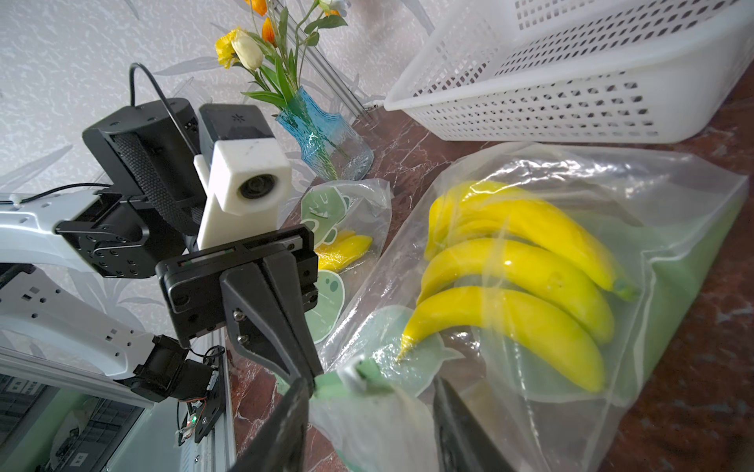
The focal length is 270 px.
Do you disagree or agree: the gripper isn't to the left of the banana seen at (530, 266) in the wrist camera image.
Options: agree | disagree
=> disagree
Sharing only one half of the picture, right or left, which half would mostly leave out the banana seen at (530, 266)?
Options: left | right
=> left
